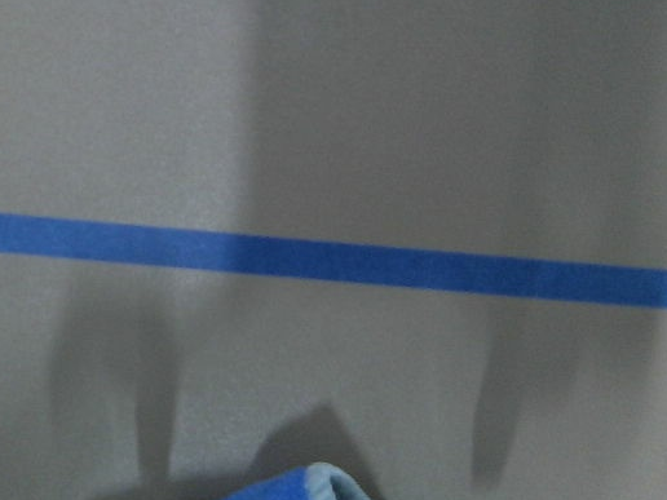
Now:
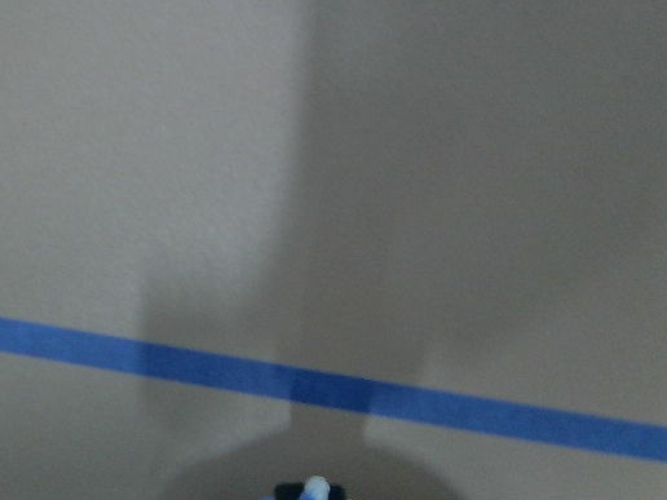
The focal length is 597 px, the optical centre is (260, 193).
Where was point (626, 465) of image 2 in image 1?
[542, 312]
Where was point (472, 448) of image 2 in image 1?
[376, 307]
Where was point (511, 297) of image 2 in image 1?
[407, 135]
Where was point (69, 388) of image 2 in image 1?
out of view
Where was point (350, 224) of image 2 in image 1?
[225, 64]
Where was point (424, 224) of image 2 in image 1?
[307, 58]
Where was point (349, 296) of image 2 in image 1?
[230, 147]
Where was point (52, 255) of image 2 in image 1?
out of view
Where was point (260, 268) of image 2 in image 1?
[128, 122]
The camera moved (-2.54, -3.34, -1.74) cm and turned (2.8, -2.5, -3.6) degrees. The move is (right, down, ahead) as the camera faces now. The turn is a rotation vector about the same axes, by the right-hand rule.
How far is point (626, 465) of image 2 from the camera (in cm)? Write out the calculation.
Same point in image 1: (542, 312)
Lens distortion: small
Without the rotation = (542, 312) rotated by (-2.8, 2.5, 3.6) degrees = (569, 365)
Shift in y = 365 − 465 = -100 px
Pixels from centre = 365 − 193 = 172 px
Depth = (focal length × move down − pixels from centre × move ahead) / shift = (597 × (-3.34) − 172 × (-1.74)) / (-100) = (-1993.98 − (-299.28)) / (-100) = -1694.7 / (-100) = 16.9 cm
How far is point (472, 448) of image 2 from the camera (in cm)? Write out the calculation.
Same point in image 1: (376, 307)
Lens distortion: small
Without the rotation = (376, 307) rotated by (-2.8, 2.5, 3.6) degrees = (396, 347)
Shift in y = 347 − 448 = -101 px
Pixels from centre = 347 − 193 = 154 px
Depth = (focal length × move down − pixels from centre × move ahead) / shift = (597 × (-3.34) − 154 × (-1.74)) / (-101) = (-1993.98 − (-267.96)) / (-101) = -1726.02 / (-101) = 17.1 cm
